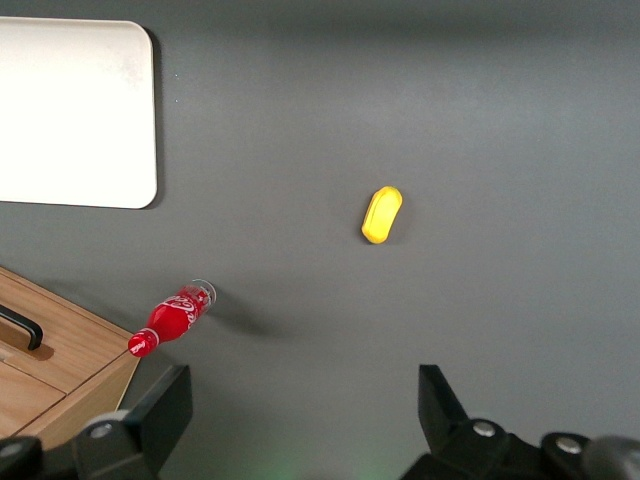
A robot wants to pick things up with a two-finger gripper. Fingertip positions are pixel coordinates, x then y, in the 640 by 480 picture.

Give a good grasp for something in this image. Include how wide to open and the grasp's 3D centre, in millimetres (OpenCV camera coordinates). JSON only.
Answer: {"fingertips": [[361, 205], [397, 220]], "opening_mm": 57, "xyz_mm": [80, -40, 562]}

